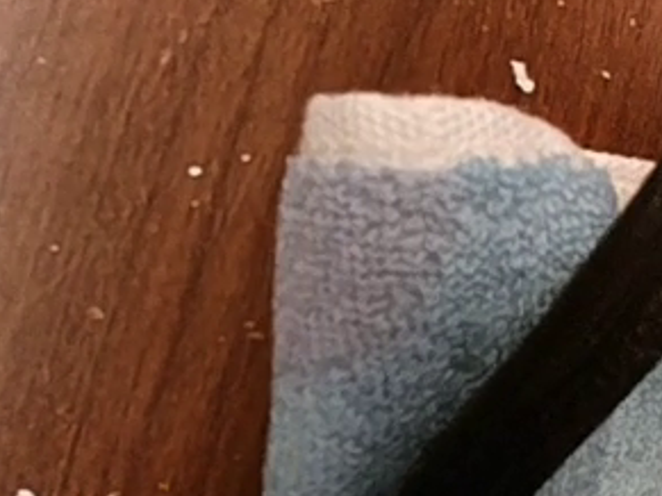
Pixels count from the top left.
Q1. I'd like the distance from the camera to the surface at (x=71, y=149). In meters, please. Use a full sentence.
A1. From the viewpoint of this photo, the surface at (x=71, y=149) is 0.089m away.

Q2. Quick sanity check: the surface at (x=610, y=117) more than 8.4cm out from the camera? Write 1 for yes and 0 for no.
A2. 1

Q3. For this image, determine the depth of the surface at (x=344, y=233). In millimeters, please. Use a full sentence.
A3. The range from the camera to the surface at (x=344, y=233) is 89mm.

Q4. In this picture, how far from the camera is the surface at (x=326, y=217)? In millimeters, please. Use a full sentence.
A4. From the lens, the surface at (x=326, y=217) is about 91mm away.

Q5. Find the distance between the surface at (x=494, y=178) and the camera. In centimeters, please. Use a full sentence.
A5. The depth of the surface at (x=494, y=178) is 8.8cm.

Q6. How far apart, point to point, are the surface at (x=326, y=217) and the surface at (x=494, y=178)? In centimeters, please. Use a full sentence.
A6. From the surface at (x=326, y=217) to the surface at (x=494, y=178) it is 2.0cm.

